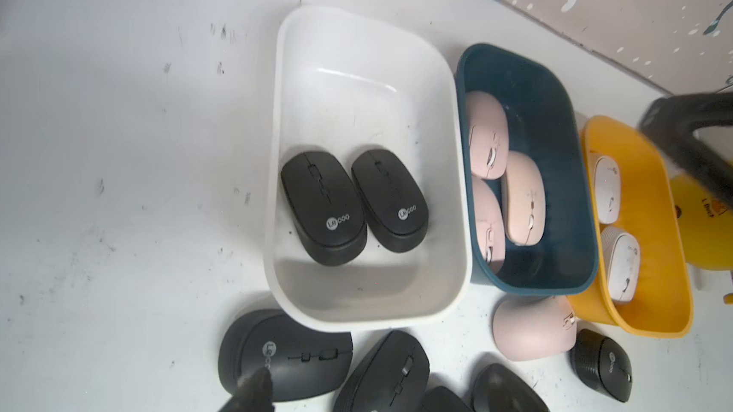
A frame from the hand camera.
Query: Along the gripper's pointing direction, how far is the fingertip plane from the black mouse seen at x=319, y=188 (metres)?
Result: 0.167 metres
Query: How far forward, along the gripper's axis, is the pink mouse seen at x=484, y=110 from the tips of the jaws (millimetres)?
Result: 281 millimetres
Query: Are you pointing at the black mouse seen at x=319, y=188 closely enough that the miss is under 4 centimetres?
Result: no
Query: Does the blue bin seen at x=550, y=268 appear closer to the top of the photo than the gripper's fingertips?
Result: yes
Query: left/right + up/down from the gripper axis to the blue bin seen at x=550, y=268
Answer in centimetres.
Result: 19.7 centimetres right, 11.2 centimetres down
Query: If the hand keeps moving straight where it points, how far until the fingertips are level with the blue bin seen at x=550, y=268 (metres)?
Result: 0.207 metres
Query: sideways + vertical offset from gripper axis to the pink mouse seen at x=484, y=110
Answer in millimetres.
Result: 121 millimetres right, 40 millimetres up
